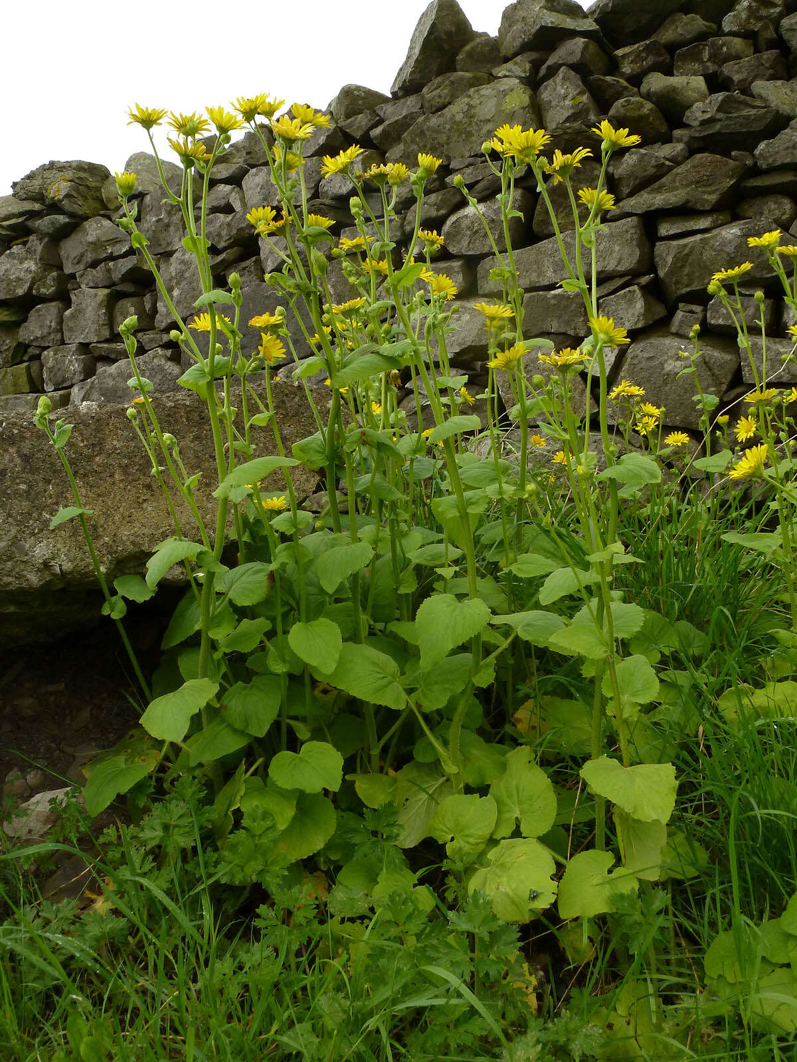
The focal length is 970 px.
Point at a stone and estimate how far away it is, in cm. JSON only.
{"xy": [550, 267], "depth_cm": 214.3}
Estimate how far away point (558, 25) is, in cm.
214.8
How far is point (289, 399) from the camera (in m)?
1.418
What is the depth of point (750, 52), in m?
2.034
